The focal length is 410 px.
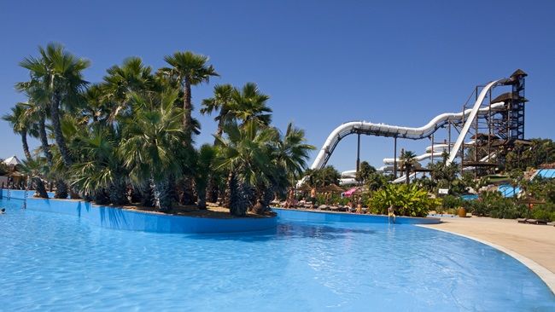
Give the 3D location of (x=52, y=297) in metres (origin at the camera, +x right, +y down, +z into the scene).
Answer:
(-3.76, 2.38, 6.88)

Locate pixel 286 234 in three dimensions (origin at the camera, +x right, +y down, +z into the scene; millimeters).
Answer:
(365, 3183, 16750)

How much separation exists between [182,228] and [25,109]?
64.6ft

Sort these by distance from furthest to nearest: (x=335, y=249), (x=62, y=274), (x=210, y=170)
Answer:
1. (x=210, y=170)
2. (x=335, y=249)
3. (x=62, y=274)

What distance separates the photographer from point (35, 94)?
62.7 feet

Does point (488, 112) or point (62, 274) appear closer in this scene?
point (62, 274)

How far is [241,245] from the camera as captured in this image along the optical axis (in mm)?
13141

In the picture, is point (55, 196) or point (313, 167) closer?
point (55, 196)

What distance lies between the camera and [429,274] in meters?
9.48

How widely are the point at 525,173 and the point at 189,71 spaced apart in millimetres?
47098

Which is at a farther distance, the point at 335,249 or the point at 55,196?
the point at 55,196

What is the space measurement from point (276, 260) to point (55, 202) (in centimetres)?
1800

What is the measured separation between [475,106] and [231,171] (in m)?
54.4

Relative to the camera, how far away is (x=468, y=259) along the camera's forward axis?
11484 mm

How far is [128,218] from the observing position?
16.1m

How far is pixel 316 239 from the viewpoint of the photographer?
1508 cm

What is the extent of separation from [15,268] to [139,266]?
2557mm

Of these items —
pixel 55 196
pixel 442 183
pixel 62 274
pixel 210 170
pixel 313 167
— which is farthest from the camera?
pixel 313 167

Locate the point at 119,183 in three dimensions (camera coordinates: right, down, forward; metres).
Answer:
(-6.91, 1.21, 17.94)

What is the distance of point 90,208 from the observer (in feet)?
62.3

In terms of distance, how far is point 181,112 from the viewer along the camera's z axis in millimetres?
16219

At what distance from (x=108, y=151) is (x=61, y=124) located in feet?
17.4

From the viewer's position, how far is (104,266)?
9422mm
